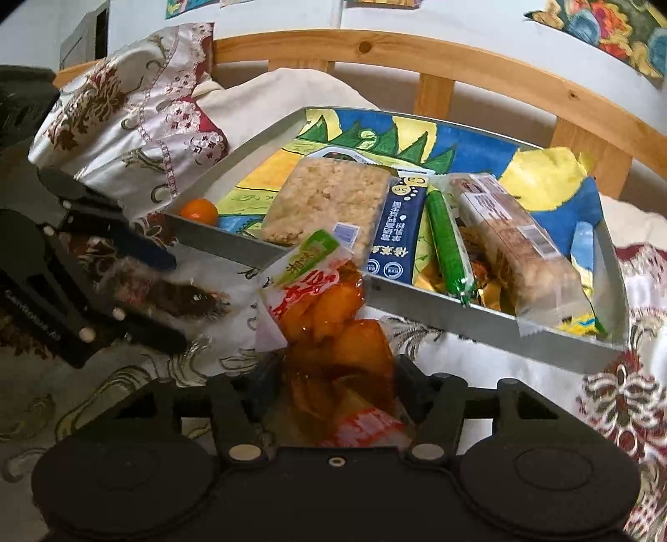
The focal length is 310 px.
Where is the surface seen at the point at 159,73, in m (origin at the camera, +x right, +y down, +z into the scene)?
(-0.285, -0.343, 0.349)

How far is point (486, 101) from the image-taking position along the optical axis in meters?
0.317

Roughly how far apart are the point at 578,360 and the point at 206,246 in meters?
0.264

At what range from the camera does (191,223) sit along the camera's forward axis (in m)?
0.215

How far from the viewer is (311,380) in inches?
4.73

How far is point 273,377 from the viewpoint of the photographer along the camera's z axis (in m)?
0.108

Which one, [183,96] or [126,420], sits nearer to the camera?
[126,420]

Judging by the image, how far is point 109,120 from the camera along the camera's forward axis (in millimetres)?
309

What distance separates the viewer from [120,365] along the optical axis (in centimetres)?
15.0

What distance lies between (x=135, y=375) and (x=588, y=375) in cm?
27.2

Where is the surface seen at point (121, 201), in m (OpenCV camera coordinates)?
(-0.217, -0.086, 0.251)

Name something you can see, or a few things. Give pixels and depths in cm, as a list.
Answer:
- tray (479, 329): 15.6 cm

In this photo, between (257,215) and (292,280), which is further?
(257,215)

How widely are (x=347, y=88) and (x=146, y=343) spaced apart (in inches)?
15.44

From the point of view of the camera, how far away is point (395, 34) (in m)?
0.311

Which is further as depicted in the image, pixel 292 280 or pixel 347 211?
pixel 347 211

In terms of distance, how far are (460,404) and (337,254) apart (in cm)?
9.5

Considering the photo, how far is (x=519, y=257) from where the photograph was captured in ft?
0.489
